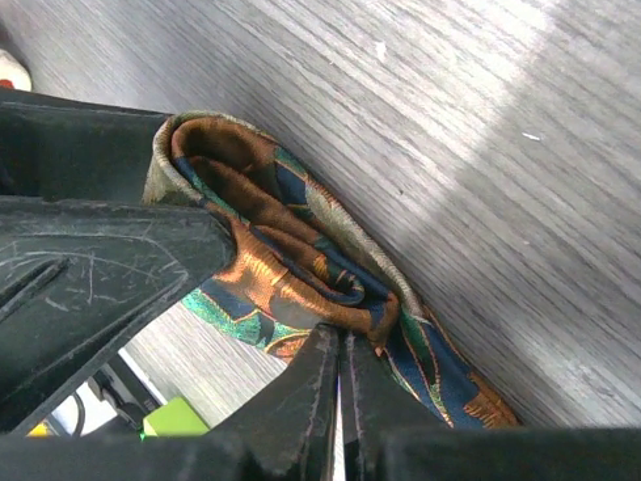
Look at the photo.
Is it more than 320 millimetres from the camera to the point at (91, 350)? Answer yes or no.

no

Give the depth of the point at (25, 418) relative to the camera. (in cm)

around 13.2 centimetres

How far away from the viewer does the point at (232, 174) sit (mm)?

around 150 millimetres

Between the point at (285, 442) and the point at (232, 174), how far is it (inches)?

around 3.5 inches

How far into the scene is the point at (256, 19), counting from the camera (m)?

around 0.142 metres

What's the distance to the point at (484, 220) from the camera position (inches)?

around 4.6 inches

